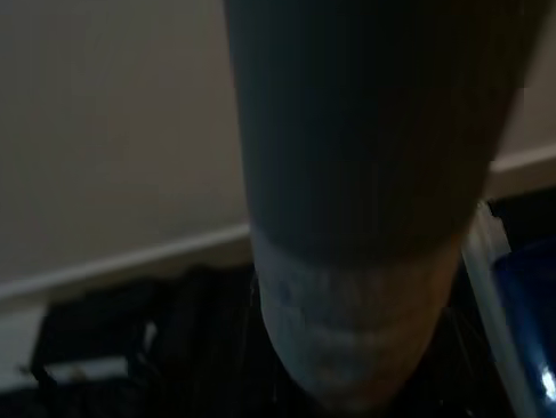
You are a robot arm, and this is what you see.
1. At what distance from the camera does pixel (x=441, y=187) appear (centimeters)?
4.9
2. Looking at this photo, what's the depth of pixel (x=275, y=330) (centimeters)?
6.2
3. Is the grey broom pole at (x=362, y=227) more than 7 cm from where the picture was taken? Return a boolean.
false
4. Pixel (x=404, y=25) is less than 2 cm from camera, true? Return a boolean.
false
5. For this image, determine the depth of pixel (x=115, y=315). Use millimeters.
871
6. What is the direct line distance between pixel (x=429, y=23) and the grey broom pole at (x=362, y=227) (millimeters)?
22
